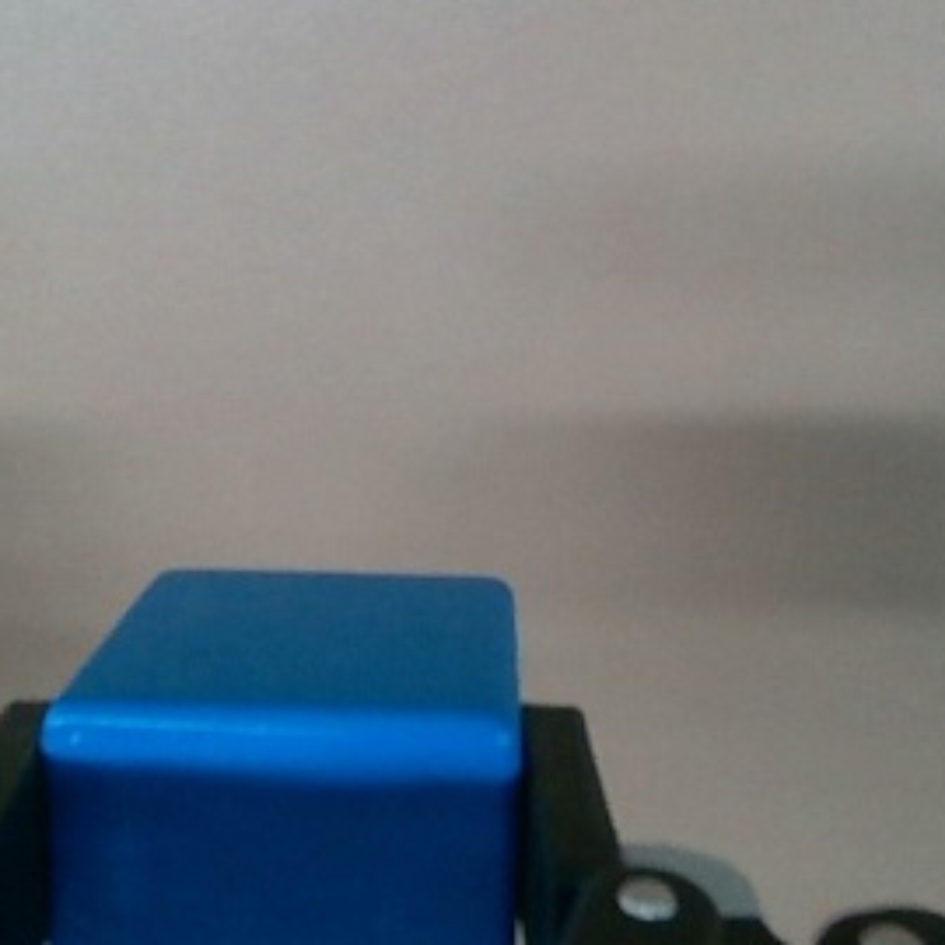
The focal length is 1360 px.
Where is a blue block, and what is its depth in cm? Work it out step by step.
Position in the image: (285, 754)
Opposite edges: (54, 847), (516, 847)
Size in the image = 516 - 54 = 462 px
True size ≈ 4.7 cm
Depth = focal length * true size / size in the image = 1360 * 4.7 / 462 = 13.8 cm
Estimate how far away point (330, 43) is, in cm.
36.9
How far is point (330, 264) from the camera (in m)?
0.381
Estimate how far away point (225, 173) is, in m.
0.381
